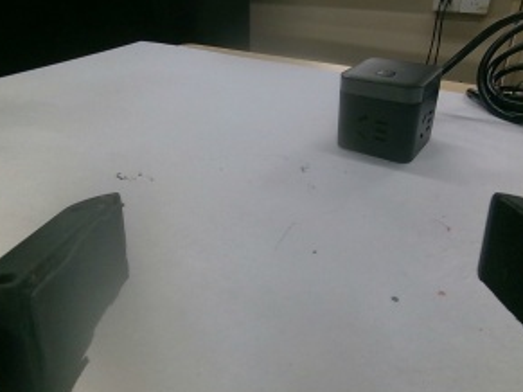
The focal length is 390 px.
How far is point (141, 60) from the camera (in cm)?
55.0
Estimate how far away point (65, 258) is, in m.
0.069
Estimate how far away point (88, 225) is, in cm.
7.8
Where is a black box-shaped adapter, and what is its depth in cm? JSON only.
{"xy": [390, 89], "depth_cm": 25.8}
